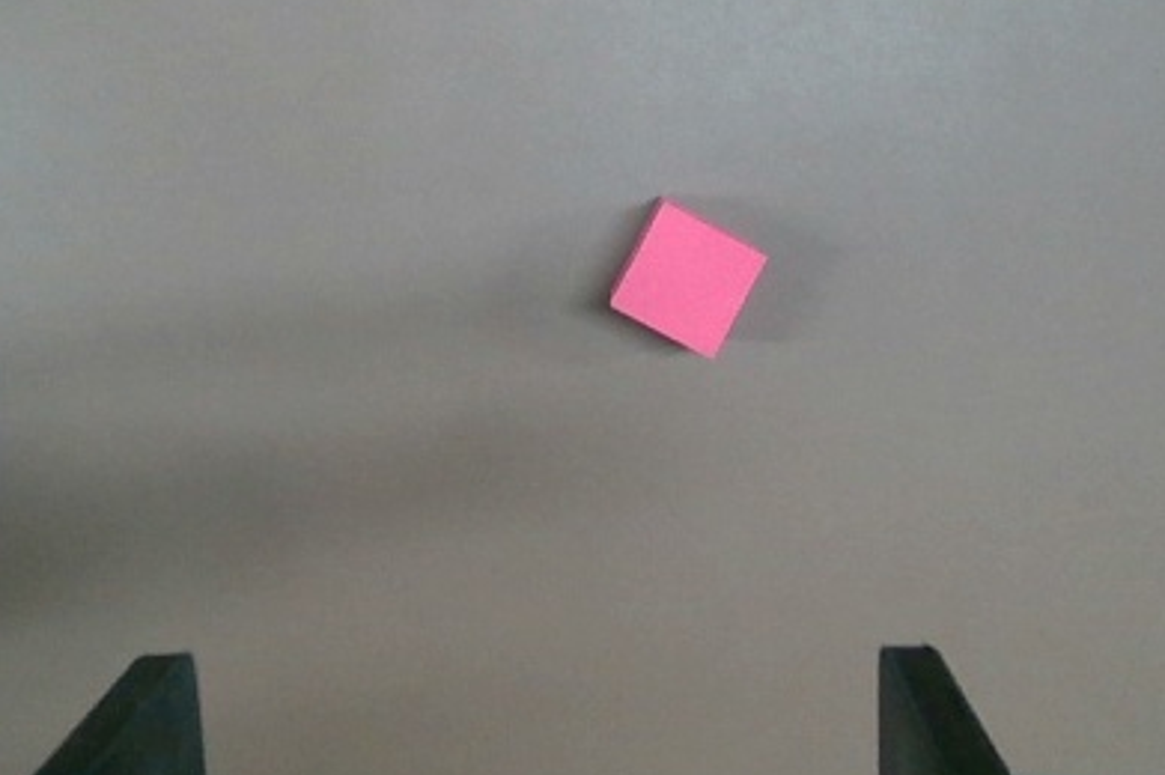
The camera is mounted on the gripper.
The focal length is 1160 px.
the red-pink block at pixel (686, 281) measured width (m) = 0.059
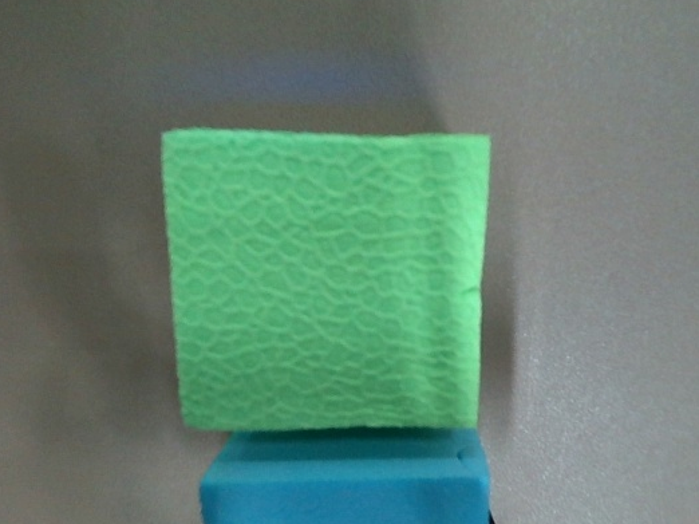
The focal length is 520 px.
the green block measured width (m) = 0.058
